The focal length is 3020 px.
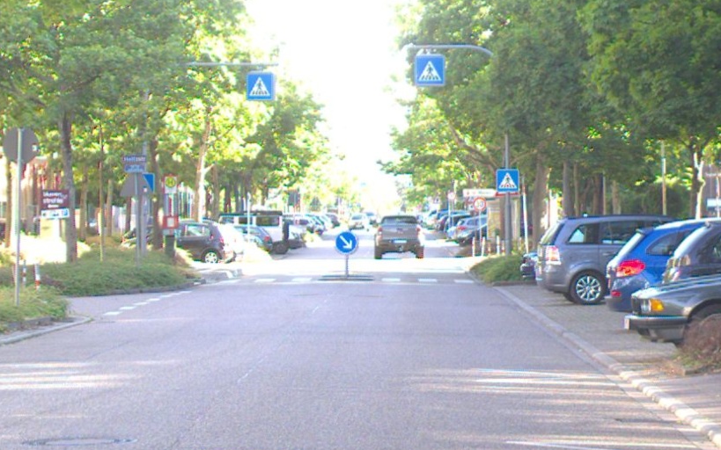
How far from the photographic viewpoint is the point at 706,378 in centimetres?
2882

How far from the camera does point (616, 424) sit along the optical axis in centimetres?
2308

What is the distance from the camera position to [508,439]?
2139 centimetres

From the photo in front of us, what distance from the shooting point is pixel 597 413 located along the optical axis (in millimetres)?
24720

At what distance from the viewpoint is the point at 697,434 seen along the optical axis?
22357 millimetres

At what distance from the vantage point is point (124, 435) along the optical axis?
21.3 metres

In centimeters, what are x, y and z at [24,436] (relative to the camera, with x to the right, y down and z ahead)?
(-239, 149, 2145)

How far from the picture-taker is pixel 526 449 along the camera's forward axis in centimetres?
2052

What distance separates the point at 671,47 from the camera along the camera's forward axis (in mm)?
49978

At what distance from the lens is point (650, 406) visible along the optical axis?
84.1 ft
